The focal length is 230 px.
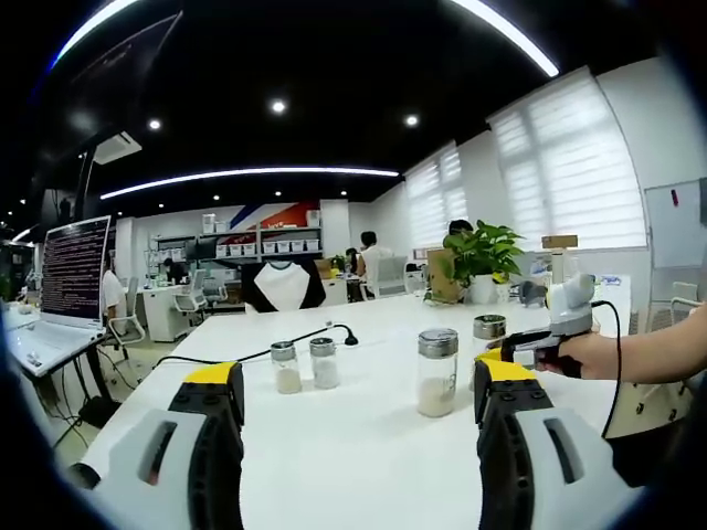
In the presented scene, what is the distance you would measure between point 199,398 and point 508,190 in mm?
2905

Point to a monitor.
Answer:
(73, 271)

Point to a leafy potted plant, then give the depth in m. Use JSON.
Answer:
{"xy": [484, 256], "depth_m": 0.829}

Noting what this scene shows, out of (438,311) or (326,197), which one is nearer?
(438,311)

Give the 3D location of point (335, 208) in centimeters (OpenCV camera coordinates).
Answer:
(-62.7, -126.6, 535.6)

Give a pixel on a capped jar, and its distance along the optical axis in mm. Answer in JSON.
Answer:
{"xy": [487, 329], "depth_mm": 287}

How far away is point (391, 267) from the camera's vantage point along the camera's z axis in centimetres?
284.3

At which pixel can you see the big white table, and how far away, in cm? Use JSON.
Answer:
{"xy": [365, 442], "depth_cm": 22.4}

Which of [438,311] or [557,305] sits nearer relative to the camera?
[557,305]

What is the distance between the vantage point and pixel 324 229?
5.203 meters

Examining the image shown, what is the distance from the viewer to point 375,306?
1.104 meters

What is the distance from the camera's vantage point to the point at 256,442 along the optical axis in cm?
21.0

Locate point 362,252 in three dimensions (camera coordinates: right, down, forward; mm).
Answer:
(13, -125, 3029)

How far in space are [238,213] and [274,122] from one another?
9.251 feet

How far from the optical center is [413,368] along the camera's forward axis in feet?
1.397

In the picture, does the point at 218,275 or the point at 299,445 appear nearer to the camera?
the point at 299,445

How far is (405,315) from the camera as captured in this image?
2.879 ft

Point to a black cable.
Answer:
[255, 356]

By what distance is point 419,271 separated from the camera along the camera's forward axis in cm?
335.5

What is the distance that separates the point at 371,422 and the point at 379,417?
0.60 inches

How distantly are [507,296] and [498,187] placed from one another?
6.895 ft

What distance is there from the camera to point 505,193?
2.254 m
